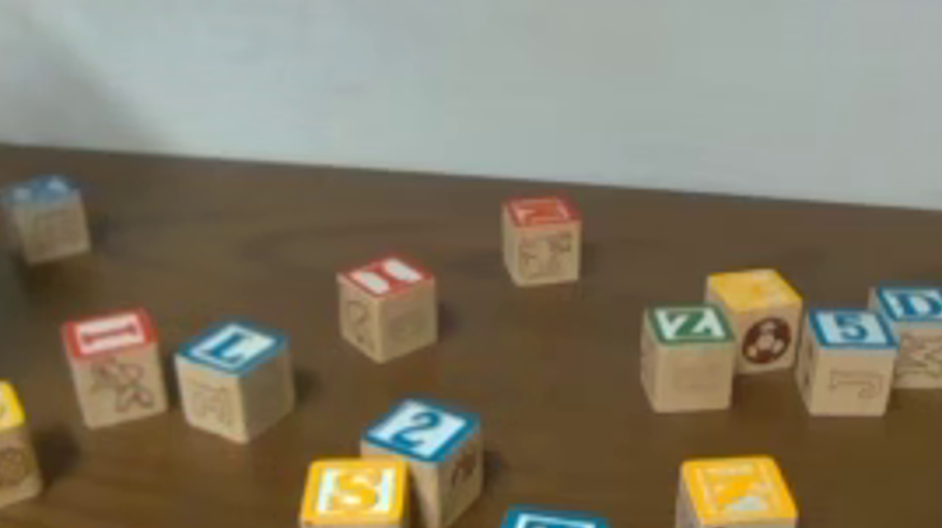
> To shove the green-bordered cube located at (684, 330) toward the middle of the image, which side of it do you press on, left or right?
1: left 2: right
2
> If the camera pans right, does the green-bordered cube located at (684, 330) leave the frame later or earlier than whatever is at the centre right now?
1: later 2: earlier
1
